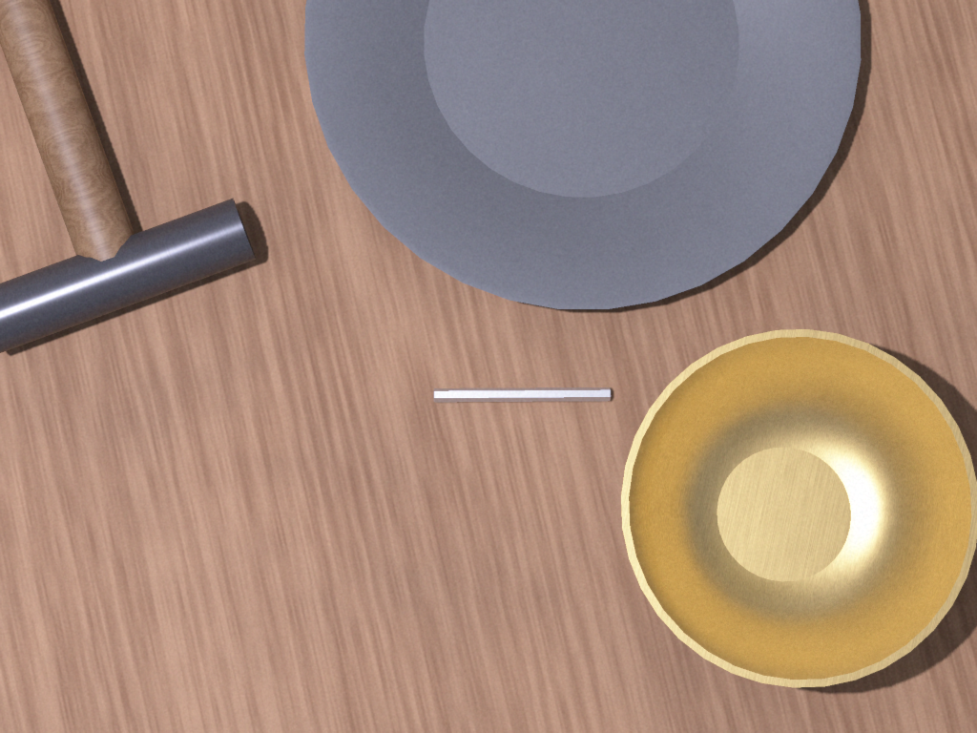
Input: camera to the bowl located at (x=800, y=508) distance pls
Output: 98.6 cm
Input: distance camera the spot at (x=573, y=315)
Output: 99.9 cm
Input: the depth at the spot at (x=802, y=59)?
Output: 100.0 cm
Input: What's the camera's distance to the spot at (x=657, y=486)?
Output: 97.0 cm
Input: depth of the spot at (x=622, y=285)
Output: 98.5 cm
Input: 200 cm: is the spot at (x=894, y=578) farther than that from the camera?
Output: no
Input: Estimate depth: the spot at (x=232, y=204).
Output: 98.0 cm
